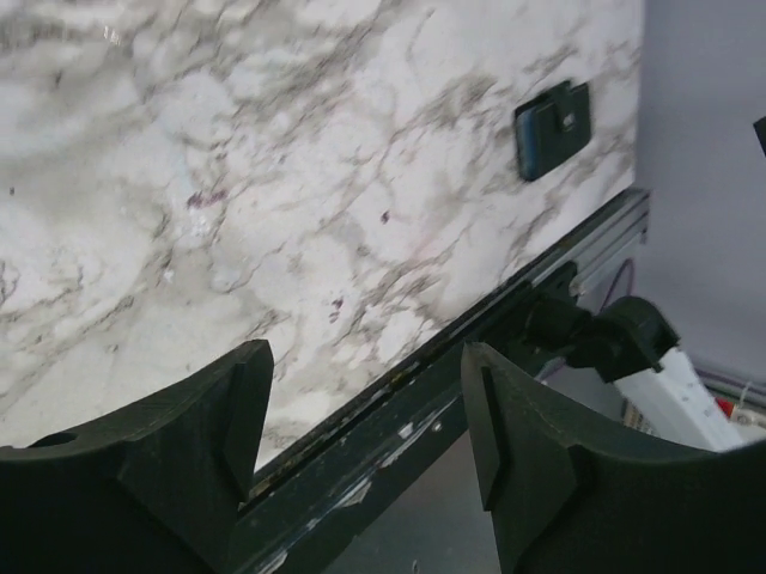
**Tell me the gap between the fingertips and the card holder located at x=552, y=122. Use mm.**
405 millimeters

